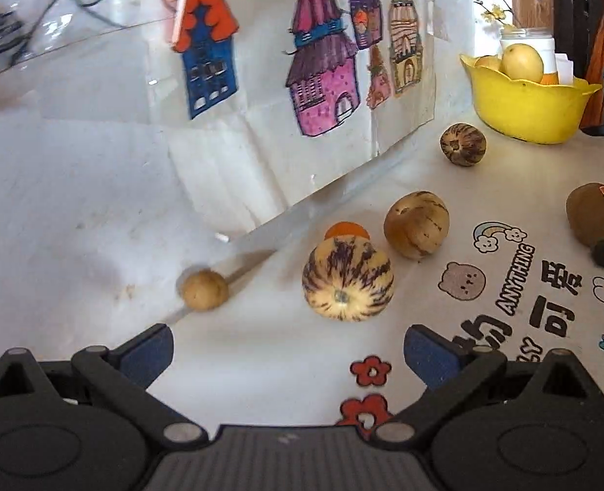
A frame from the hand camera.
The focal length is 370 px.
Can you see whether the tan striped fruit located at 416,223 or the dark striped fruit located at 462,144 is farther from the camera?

dark striped fruit

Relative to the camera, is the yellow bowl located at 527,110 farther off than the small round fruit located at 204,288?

Yes.

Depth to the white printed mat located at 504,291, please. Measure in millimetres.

221

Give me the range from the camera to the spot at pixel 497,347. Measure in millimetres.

186

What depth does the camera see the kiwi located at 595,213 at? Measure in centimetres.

23

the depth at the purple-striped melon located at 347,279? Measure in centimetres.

19

